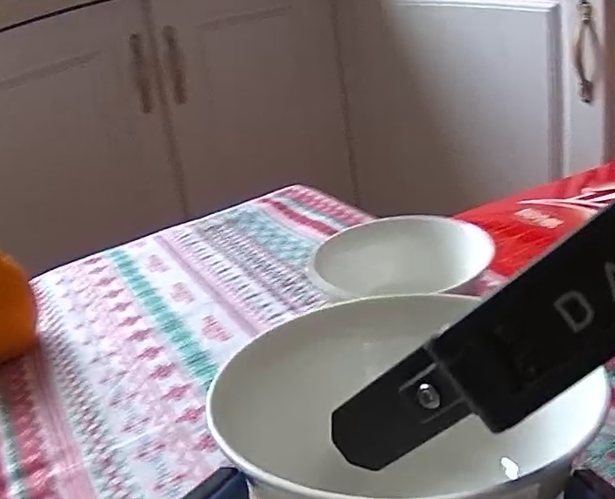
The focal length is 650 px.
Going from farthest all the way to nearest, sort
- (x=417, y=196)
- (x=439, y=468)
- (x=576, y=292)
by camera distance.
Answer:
(x=417, y=196) > (x=439, y=468) > (x=576, y=292)

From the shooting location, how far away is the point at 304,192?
0.66 m

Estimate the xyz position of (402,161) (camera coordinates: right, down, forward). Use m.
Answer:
(0.180, -0.171, 1.238)

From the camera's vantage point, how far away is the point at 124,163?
44.43 inches

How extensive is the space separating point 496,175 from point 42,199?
76.5 centimetres

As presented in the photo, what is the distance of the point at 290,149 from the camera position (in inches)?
51.09

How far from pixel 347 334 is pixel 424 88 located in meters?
0.97

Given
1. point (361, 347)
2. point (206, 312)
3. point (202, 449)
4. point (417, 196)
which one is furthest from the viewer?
point (417, 196)

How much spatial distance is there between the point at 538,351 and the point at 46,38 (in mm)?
1076

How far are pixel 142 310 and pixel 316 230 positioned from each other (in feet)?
0.56

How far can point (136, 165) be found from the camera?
1.14m

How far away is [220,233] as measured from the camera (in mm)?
600

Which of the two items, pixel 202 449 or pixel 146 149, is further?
pixel 146 149

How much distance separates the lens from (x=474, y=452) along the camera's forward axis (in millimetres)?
173

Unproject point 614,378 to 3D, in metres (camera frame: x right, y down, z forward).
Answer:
(0.167, 0.069, 0.324)

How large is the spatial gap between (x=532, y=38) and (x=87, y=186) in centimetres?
76.5

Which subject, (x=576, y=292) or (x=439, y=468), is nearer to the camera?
(x=576, y=292)

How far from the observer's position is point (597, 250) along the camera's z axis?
87mm

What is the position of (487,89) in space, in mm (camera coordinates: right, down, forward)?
(274, -255, 973)

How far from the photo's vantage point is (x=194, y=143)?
118.9 centimetres

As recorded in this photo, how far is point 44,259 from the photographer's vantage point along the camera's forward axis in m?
1.09

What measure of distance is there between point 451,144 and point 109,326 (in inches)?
30.49

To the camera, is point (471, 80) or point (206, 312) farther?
point (471, 80)
